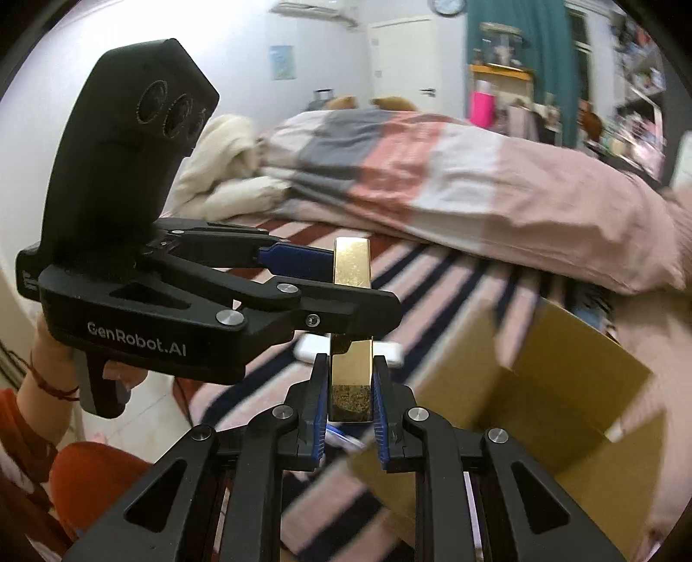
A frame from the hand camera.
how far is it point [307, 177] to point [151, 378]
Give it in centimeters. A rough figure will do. 102 centimeters
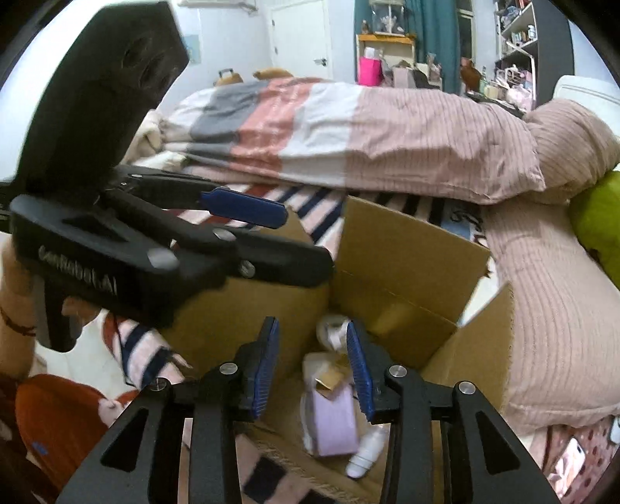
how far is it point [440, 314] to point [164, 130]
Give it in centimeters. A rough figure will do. 94 centimeters
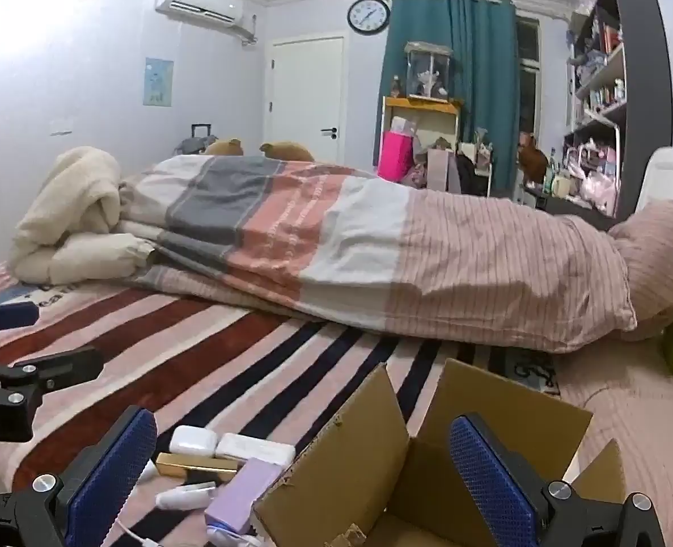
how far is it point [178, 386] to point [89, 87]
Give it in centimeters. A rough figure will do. 239 centimeters
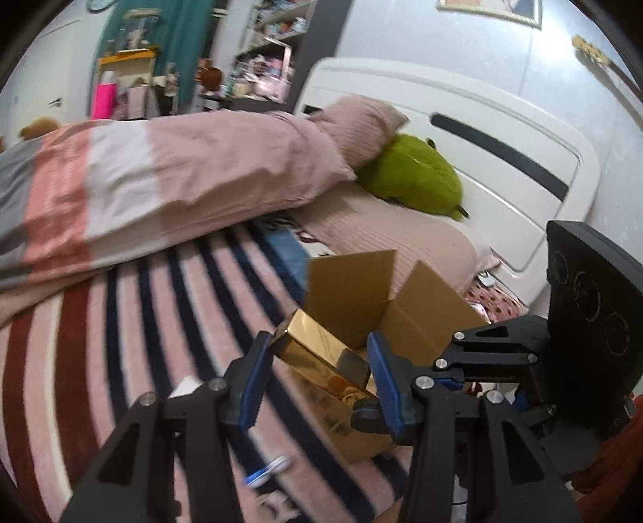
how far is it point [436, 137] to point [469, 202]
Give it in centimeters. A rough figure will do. 26 centimeters
